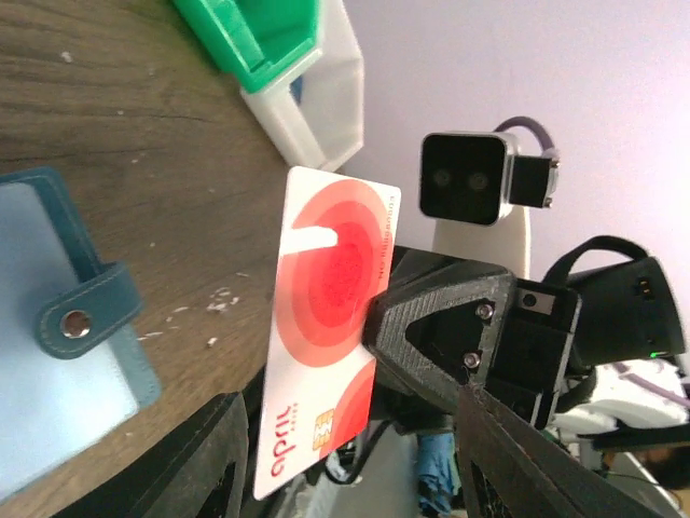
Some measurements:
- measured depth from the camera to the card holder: 149 mm
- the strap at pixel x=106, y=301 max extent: 38 mm
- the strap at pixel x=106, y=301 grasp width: 20 mm
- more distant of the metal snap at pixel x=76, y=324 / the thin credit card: the metal snap
